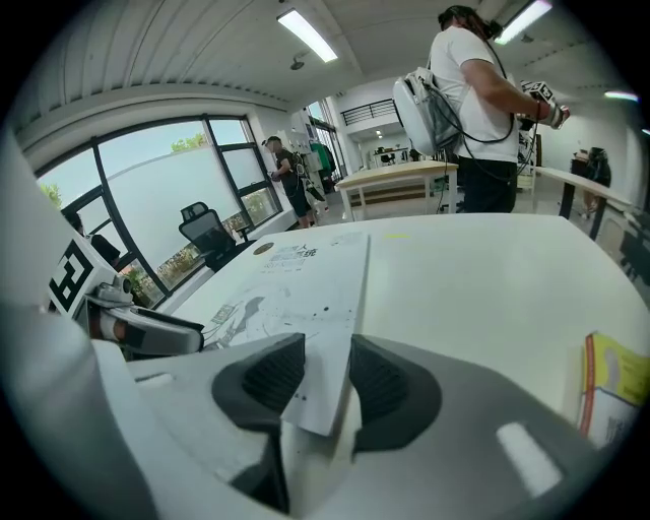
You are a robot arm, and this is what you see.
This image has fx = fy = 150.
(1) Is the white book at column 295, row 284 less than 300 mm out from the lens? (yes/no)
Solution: Yes.
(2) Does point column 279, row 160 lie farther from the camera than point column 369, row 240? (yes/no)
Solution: Yes.
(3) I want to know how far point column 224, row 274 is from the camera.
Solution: About 296 mm.
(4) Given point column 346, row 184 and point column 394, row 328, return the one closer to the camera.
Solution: Point column 394, row 328.
